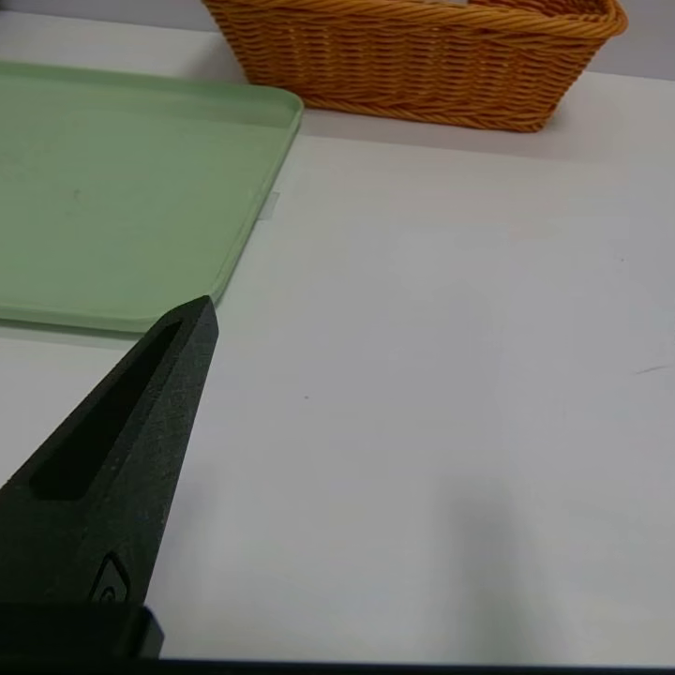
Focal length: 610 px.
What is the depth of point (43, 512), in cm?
7.0
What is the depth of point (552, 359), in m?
0.272
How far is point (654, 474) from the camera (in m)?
0.230
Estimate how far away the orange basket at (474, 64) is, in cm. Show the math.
Actual span: about 23.9 cm
Edge pixels: (243, 65), (585, 65)
Span in pixels = 585 - 243 = 342 px
Depth = focal length * actual span / span in pixels = 610 * 23.9 / 342 = 42.6 cm
